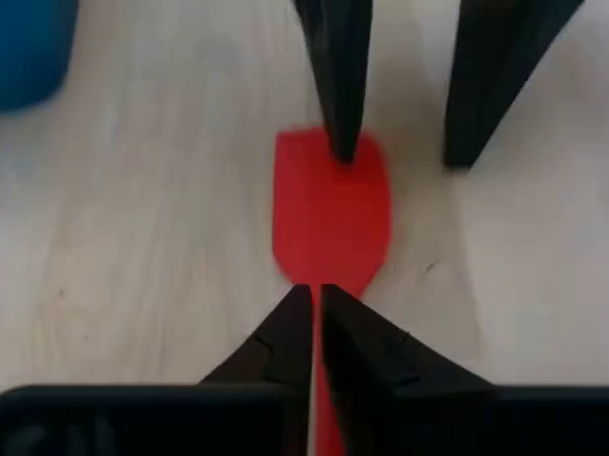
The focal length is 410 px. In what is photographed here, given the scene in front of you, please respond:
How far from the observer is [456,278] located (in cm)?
12.4

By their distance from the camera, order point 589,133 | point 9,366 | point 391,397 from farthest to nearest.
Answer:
point 589,133 → point 9,366 → point 391,397

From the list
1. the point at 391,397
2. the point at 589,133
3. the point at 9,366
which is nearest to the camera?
the point at 391,397

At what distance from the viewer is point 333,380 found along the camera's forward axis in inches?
3.60

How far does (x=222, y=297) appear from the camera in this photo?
0.124 meters

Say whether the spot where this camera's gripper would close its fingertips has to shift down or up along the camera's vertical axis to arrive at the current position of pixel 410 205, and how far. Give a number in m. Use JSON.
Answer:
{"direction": "up", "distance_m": 0.027}

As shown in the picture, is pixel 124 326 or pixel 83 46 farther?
pixel 83 46

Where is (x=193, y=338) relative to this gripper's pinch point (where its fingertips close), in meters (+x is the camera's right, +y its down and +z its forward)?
(-0.035, 0.013, 0.009)

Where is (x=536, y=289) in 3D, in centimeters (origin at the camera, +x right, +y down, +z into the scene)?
(6.6, 1.8, 12.2)

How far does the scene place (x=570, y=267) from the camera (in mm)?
125

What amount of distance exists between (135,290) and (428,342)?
8.8 centimetres

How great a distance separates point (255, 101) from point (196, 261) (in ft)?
0.225

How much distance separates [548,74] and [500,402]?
0.160m

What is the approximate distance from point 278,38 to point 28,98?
0.108 metres

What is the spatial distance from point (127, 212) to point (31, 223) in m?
0.036

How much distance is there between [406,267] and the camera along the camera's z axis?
4.97 inches

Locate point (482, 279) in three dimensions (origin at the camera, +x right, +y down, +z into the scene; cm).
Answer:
(5.2, 1.5, 12.4)

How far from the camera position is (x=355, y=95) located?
0.120 m

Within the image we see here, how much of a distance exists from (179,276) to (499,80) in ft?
0.365

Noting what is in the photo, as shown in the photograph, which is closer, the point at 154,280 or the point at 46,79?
the point at 154,280

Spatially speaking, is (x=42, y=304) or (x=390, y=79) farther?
(x=390, y=79)

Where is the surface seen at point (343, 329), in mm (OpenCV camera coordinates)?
(7, 20, 81)

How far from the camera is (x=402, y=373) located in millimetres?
63

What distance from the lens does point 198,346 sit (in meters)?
0.117

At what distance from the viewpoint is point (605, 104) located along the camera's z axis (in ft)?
0.496

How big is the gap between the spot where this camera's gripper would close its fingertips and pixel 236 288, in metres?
0.028

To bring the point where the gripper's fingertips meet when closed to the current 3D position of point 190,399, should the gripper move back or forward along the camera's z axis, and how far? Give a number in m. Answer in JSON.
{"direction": "back", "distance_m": 0.075}
